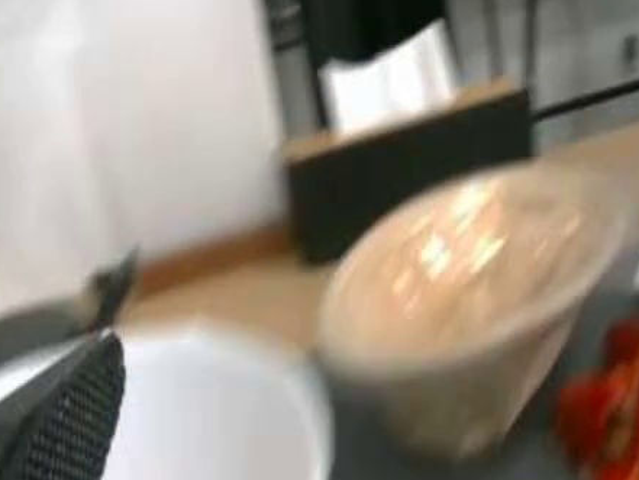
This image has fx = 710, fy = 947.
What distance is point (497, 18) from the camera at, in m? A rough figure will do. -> 2.64 metres.
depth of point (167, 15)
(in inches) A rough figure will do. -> 27 inches.
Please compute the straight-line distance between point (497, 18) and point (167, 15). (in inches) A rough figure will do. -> 86 inches.
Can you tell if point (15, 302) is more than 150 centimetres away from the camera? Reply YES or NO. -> NO.
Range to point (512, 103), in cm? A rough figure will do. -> 63 centimetres.
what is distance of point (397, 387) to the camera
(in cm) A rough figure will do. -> 32 centimetres.
